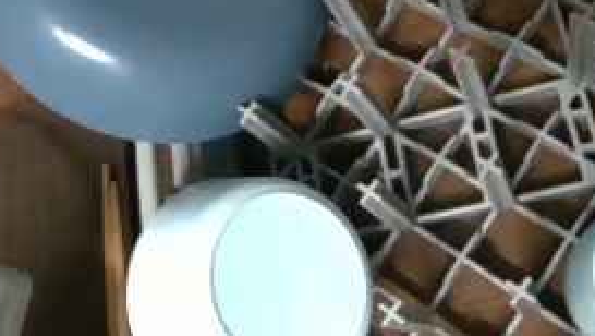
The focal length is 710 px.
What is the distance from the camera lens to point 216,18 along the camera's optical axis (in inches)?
13.32

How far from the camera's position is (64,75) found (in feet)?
1.06

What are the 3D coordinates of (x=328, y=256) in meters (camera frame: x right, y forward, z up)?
(0.014, 0.330, -0.040)

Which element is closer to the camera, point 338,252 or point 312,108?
point 338,252

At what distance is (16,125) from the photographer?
508 mm

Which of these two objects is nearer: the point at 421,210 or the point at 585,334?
the point at 585,334

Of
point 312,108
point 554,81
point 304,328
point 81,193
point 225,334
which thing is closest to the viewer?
point 225,334

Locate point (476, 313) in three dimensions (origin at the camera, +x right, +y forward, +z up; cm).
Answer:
(9.2, 37.2, -7.4)

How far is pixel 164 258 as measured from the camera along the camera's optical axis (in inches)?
12.32

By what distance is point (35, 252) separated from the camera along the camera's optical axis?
477 mm

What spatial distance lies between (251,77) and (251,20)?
0.092 ft

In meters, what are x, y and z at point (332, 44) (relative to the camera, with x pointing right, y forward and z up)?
(0.021, 0.436, 0.076)

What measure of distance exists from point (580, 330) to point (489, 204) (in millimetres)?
74

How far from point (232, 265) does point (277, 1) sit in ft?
0.45

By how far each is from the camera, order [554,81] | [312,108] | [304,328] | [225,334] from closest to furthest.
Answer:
[225,334]
[304,328]
[554,81]
[312,108]

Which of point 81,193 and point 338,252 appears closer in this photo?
point 338,252

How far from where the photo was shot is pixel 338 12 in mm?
363

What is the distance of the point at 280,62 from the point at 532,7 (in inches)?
5.82

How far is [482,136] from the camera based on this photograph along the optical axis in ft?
1.24

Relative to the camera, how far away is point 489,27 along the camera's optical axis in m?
0.40

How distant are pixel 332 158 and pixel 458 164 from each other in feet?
0.24

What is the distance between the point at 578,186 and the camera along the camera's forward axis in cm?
35.8

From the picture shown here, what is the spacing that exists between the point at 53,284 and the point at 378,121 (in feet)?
0.80
